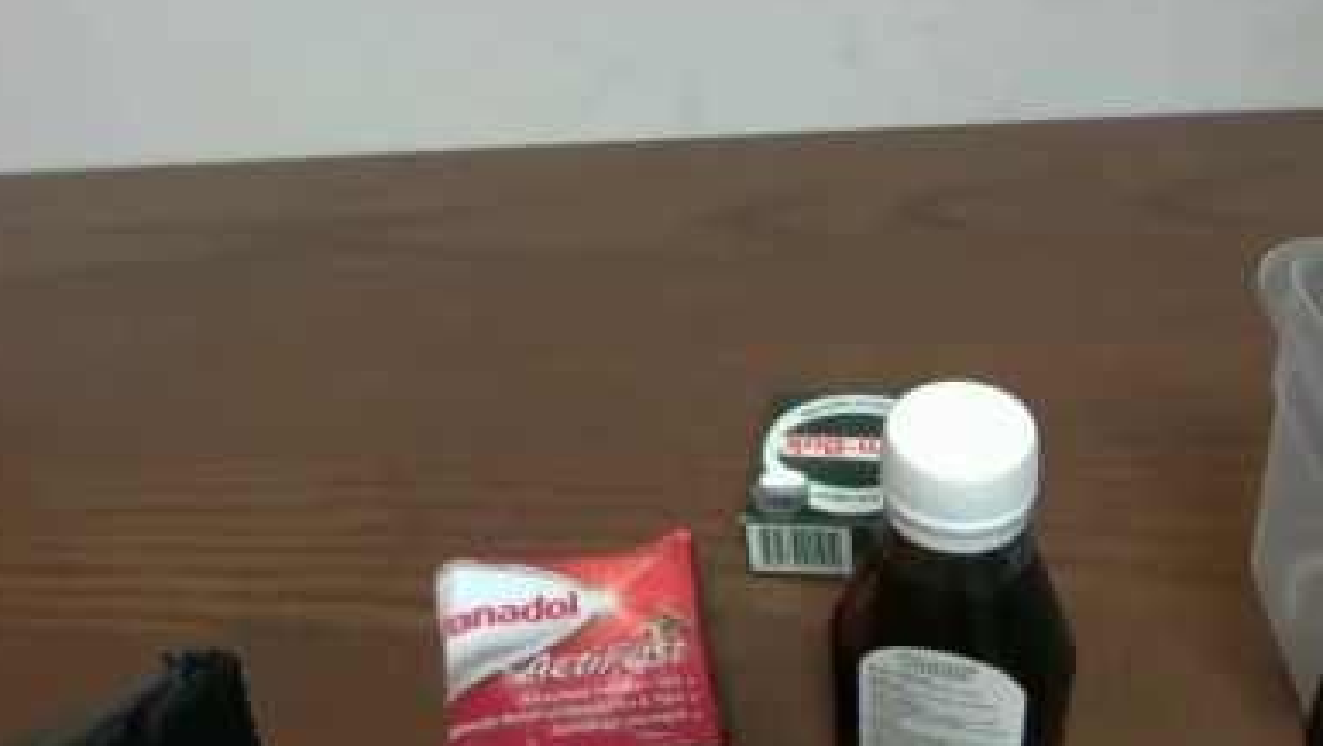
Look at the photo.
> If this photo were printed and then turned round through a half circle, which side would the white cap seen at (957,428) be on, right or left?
left
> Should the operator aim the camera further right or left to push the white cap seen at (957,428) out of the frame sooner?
left
